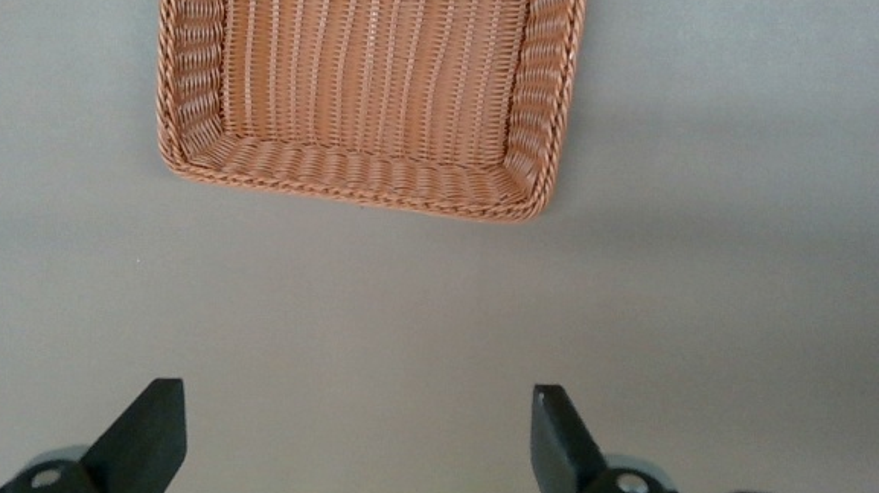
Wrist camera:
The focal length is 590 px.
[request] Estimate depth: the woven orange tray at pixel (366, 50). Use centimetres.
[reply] Its depth is about 54.4cm.
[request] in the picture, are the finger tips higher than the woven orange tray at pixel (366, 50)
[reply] No.
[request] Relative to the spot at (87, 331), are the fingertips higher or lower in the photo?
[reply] In the photo, the fingertips appear lower than the spot at (87, 331).
